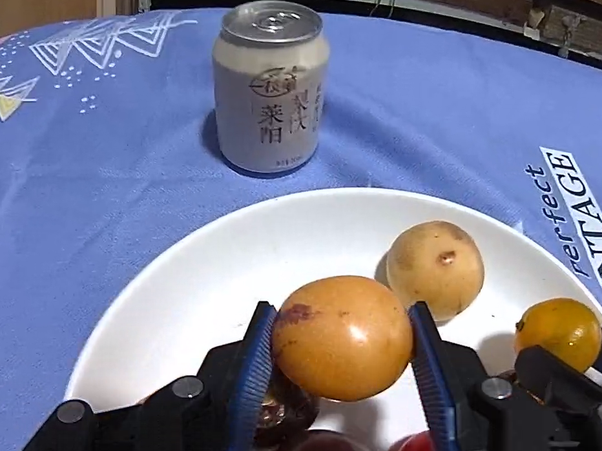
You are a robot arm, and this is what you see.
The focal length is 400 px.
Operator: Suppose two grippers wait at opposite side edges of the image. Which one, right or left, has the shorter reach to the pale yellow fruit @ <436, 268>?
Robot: Right.
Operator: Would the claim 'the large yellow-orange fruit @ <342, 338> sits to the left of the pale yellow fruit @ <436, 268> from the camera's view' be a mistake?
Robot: No.
